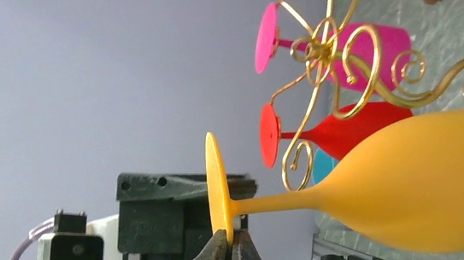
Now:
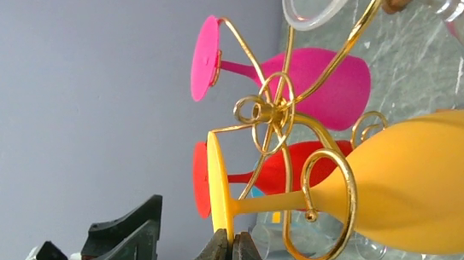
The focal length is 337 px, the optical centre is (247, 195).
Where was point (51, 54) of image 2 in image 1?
[139, 85]
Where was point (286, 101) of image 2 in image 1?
[331, 39]
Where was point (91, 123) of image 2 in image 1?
[170, 139]
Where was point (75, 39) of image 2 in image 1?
[158, 72]
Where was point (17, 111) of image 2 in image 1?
[113, 132]
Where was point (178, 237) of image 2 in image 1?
hidden
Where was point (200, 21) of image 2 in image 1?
hidden
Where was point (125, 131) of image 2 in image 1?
[198, 145]
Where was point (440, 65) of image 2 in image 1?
out of view
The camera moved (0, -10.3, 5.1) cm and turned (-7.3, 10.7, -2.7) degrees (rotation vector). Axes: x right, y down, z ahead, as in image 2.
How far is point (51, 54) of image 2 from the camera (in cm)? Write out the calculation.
Same point in image 1: (139, 85)
Lens distortion: small
Corrected for the turn = (139, 85) rotated by (7.3, -10.7, 2.7) degrees = (63, 16)
Disparity in y = 16 − 54 = -38 px
Pixels from centre = 16 − 195 = -179 px
Depth = (focal length × move down − pixels from centre × move ahead) ÷ disparity = (337 × (-10.3) − (-179) × 5.1) ÷ (-38) = (-3471.1 − (-912.9)) ÷ (-38) = -2558.2 ÷ (-38) = 67.3 cm
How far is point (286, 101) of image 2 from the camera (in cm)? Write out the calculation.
Same point in image 1: (331, 39)
Lens distortion: small
Corrected for the turn = (331, 39) rotated by (7.3, -10.7, 2.7) degrees = (278, -8)
Disparity in y = -8 − 101 = -109 px
Pixels from centre = -8 − 195 = -203 px
Depth = (focal length × move down − pixels from centre × move ahead) ÷ disparity = (337 × (-10.3) − (-203) × 5.1) ÷ (-109) = (-3471.1 − (-1035.3)) ÷ (-109) = -2435.8 ÷ (-109) = 22.3 cm
